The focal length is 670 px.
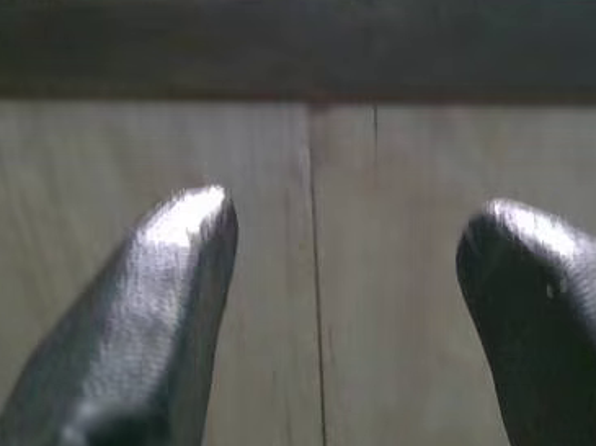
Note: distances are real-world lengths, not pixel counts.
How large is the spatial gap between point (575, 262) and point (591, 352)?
0.042 ft

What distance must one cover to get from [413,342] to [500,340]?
1.753 ft

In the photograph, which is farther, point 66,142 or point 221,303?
point 66,142

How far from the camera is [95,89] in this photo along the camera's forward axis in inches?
19.22

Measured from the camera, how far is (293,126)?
495mm

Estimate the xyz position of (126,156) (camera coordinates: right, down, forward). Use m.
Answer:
(-0.136, -0.053, 0.531)

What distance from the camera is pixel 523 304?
81mm

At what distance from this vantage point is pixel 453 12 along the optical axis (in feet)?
1.36

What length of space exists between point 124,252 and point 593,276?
0.05 meters

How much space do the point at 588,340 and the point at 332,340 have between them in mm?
561

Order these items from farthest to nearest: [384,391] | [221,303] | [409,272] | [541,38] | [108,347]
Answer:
[384,391] → [409,272] → [541,38] → [221,303] → [108,347]

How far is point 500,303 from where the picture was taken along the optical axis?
0.289ft

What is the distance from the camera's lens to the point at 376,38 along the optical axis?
433mm

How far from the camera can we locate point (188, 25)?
1.459 ft

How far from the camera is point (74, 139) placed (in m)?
0.53

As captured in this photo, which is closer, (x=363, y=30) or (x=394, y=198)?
(x=363, y=30)

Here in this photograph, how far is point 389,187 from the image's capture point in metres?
0.52

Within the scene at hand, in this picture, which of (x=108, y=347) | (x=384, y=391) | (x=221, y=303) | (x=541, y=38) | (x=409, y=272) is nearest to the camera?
(x=108, y=347)

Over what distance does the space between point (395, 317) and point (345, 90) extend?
8.82 inches

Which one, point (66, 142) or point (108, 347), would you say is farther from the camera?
point (66, 142)

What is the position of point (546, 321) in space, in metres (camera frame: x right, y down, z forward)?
(0.027, 0.011, 0.074)

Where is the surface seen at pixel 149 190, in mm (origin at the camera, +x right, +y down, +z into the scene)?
(-121, -27, 548)
